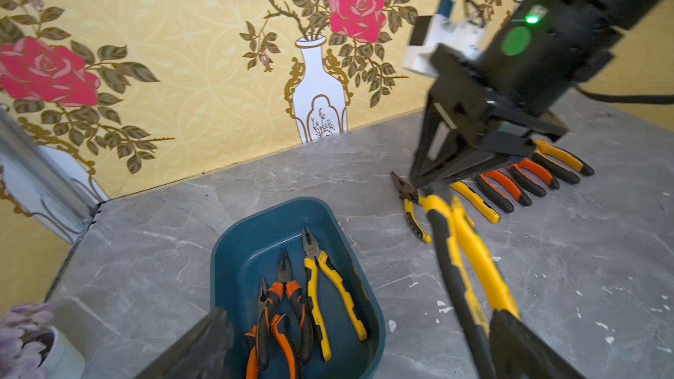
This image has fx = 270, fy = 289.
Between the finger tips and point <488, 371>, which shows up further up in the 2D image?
The finger tips are further up in the 2D image.
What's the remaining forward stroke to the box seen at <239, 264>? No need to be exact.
About 23 cm along the axis.
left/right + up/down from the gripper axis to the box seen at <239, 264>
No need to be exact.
Move 17 cm to the left and 20 cm down.
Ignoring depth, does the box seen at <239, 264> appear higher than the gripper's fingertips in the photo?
Yes.
